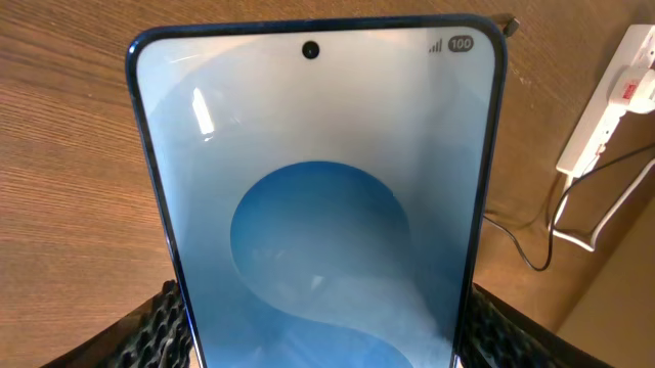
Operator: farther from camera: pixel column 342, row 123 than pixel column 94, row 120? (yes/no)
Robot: No
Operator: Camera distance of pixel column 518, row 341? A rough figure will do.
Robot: 7 cm
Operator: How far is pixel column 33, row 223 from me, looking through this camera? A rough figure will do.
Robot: 21 cm
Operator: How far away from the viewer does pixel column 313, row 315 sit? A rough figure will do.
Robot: 9 cm
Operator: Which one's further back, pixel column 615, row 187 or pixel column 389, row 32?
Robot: Pixel column 615, row 187
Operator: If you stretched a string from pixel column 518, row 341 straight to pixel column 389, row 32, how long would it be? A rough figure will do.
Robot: 7 cm
